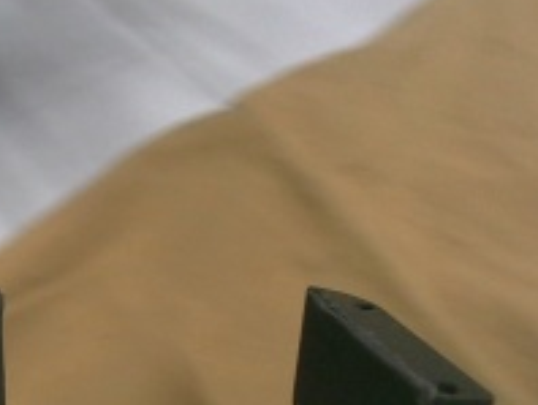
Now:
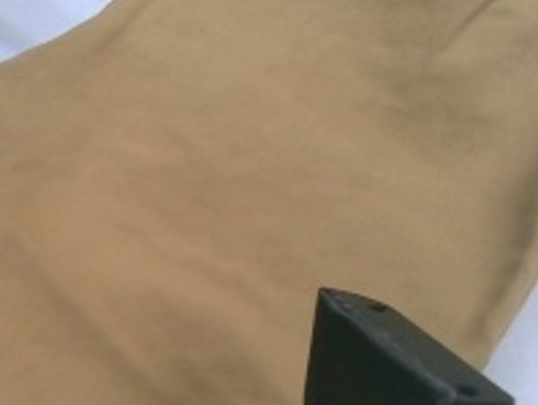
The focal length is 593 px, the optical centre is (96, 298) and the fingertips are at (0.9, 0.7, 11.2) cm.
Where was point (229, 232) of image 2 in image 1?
out of view
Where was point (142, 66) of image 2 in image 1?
[450, 80]
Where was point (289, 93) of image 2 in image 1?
out of view
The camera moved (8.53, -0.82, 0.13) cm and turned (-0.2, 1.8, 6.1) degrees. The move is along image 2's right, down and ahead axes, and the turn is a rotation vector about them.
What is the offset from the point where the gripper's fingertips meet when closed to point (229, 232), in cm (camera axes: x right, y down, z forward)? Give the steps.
Match in image 1: out of view, so can't triangulate
Depth ≈ 16.3 cm
Right of the camera = (x - centre x) × depth / focal length = (229 - 96) × 16.3 / 593 = 3.7 cm
Down from the camera = (y - centre y) × depth / focal length = (232 - 298) × 16.3 / 593 = -1.8 cm
Offset = (right, down, depth) - fingertips = (3.7, -1.8, 16.3) - (0.9, 0.7, 11.2) = (2.8, -2.5, 5.1) cm
Would closing now pinch that exact spot? no
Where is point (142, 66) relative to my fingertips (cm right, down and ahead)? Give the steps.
Match in image 1: (450, 80)
Lens distortion: small
Without the rotation = (450, 80) rotated by (0.2, -1.8, -6.1) degrees = (401, 47)
Disparity in x = 401 - 142 = 259 px
Pixels from centre = 401 - 96 = 305 px
Depth = (focal length × move right - pixels from centre × move ahead) / disparity = (593 × 8.53 - 305 × 0.13) / 259 = (5058.29 - 39.65) / 259 = 5018.64 / 259 = 19.4 cm
Right of the camera = (x - centre x) × depth / focal length = (142 - 96) × 19.4 / 593 = 1.5 cm
Down from the camera = (y - centre y) × depth / focal length = (66 - 298) × 19.4 / 593 = -7.6 cm
Offset = (right, down, depth) - fingertips = (1.5, -7.6, 19.4) - (0.9, 0.7, 11.2) = (0.6, -8.3, 8.2) cm
Would closing now pinch that exact spot? no
